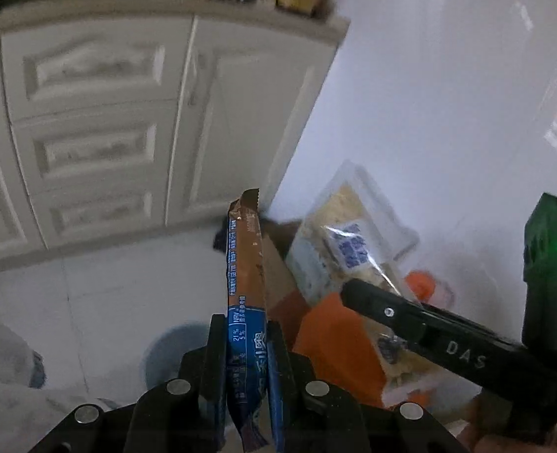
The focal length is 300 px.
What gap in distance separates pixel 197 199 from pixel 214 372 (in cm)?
99.8

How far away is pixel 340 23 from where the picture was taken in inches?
30.07

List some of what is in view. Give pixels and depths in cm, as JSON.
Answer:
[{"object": "cluttered countertop", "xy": [145, 4], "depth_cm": 48.3}]

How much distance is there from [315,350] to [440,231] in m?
0.397

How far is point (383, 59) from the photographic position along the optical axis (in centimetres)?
71.2

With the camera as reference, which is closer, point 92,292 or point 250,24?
point 250,24

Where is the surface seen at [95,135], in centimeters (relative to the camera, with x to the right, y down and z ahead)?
(-44.5, -23.8, 66.4)

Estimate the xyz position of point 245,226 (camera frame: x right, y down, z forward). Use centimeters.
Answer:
(-1.6, 0.0, 15.2)

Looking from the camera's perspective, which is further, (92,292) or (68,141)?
(92,292)

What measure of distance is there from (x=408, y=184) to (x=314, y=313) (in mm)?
391

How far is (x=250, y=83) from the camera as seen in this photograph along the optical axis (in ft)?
2.551

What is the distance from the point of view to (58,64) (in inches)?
18.82

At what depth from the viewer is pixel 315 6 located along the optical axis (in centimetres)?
71.5

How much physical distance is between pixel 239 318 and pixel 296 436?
5.6cm

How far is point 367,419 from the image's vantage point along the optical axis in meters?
0.072

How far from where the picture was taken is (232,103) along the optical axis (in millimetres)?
807

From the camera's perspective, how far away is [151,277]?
959mm
